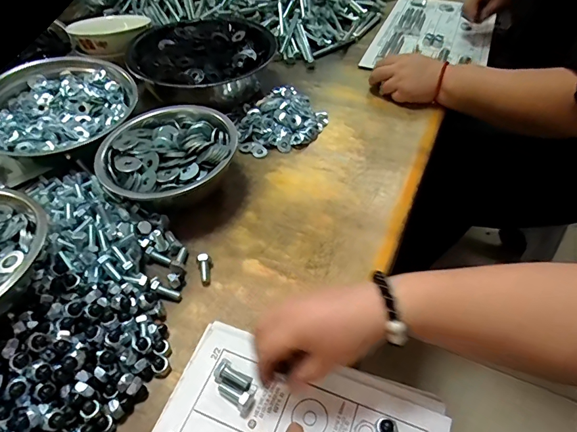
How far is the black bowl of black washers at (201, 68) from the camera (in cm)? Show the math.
Edge pixels: (127, 49), (267, 66)
True size ≈ 23.8 cm
Size in pixels = √((267 - 127)² + (66 - 49)²) = 141 px
Focal length ≈ 400 px
Distance = focal length × true size / size in pixels = 400 × 23.8 / 141 = 67.5 cm
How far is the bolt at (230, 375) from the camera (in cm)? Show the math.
Edge pixels: (216, 367), (248, 390)
True size ≈ 3.5 cm
Size in pixels = √((248 - 216)² + (390 - 367)²) = 39 px
Distance = focal length × true size / size in pixels = 400 × 3.5 / 39 = 35.9 cm
